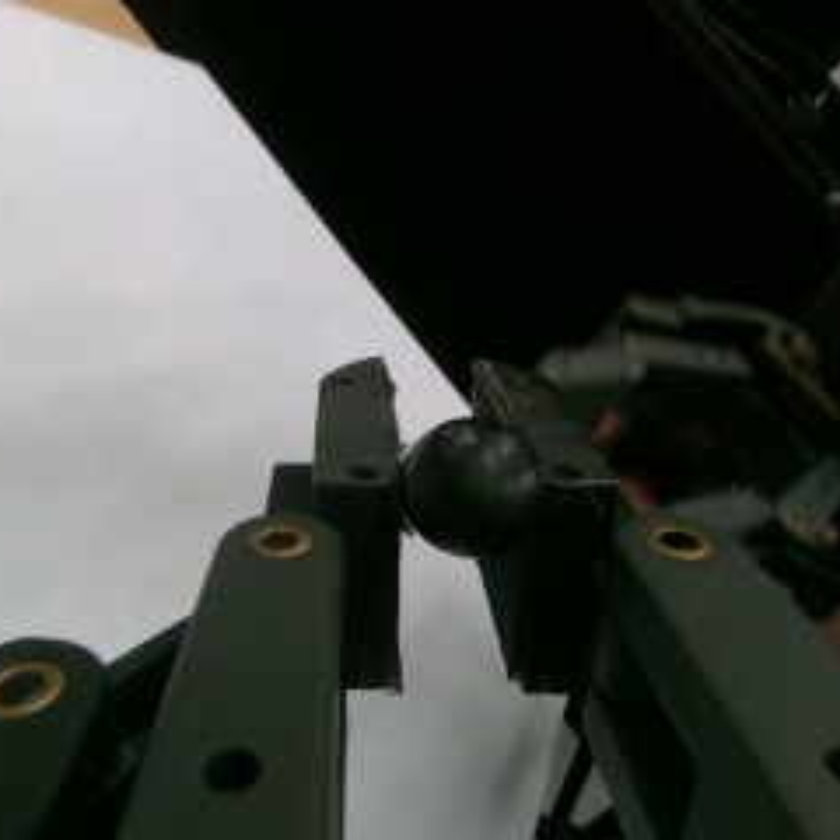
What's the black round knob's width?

1.5cm

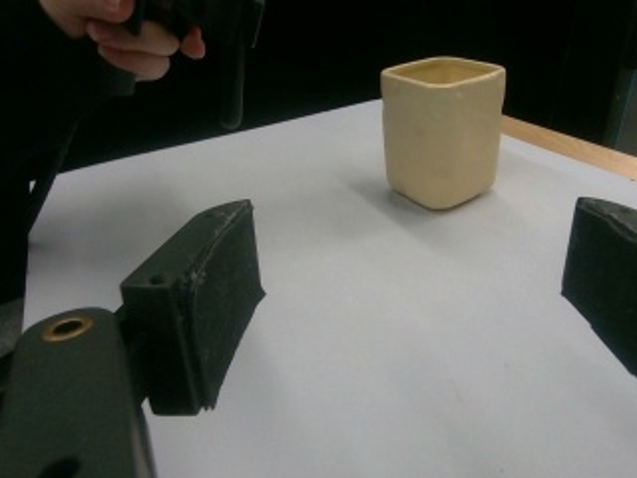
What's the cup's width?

10.1cm

